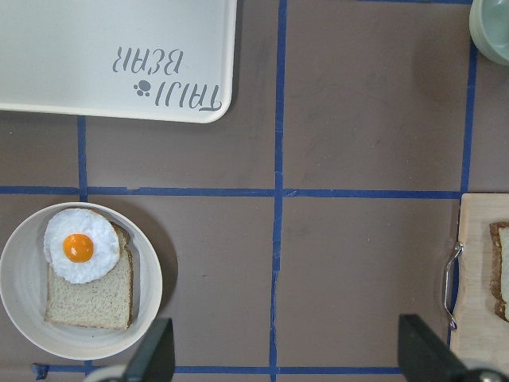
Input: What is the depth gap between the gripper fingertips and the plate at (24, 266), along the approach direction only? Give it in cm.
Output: 29.1 cm
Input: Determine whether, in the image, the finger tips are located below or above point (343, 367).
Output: above
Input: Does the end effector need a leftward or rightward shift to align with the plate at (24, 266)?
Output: left
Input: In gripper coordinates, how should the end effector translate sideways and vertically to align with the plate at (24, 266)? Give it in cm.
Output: left: 30.1 cm, down: 6.8 cm
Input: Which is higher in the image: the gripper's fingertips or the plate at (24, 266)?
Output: the plate at (24, 266)
